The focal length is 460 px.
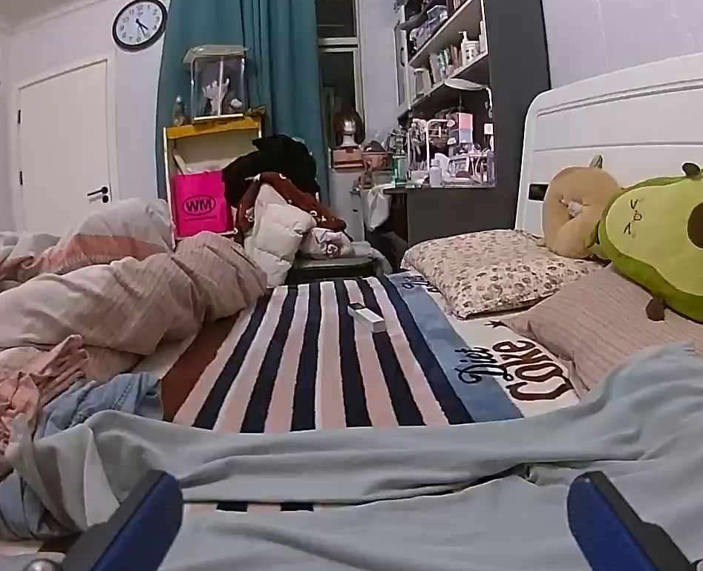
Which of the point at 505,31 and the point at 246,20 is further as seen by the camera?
the point at 246,20

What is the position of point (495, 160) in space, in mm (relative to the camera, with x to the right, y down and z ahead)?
(516, -466, 1564)

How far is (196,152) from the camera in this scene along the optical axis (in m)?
2.798

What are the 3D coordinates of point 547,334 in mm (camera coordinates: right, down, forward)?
(335, 79, 727)

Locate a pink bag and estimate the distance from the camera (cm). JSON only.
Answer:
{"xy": [198, 205], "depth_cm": 273.2}

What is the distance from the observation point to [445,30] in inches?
74.19

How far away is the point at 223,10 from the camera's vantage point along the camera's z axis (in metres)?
2.660

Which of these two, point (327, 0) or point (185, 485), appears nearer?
point (185, 485)

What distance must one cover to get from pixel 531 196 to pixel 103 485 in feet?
4.910

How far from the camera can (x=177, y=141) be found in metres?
2.756

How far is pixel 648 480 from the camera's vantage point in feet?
1.100

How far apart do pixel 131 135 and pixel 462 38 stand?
89.85 inches

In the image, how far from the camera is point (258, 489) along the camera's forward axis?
16.87 inches

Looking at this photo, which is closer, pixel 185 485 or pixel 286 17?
pixel 185 485

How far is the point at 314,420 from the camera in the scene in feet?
1.933

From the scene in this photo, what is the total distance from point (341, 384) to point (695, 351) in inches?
20.89

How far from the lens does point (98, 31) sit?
8.621 ft

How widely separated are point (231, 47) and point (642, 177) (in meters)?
2.512
